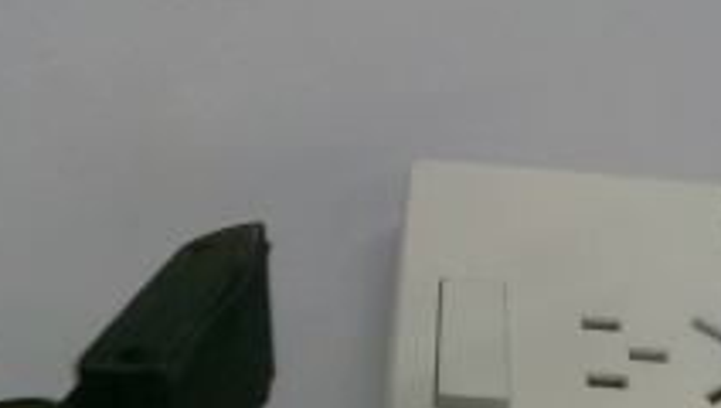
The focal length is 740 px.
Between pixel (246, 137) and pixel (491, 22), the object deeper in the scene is pixel (491, 22).
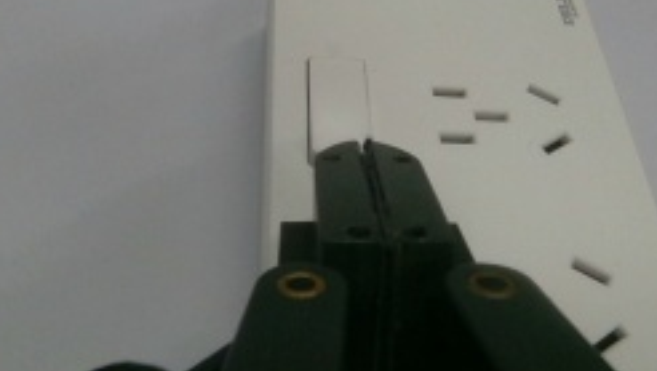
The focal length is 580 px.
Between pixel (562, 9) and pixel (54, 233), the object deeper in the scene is pixel (562, 9).
